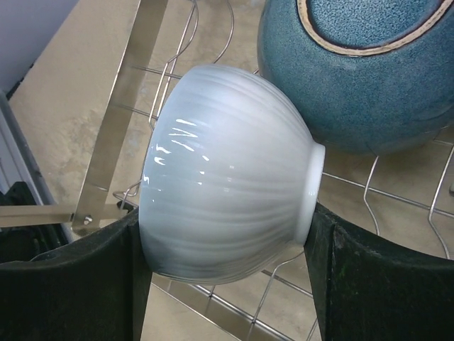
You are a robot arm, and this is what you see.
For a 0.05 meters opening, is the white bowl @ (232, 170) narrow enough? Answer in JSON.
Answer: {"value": false}
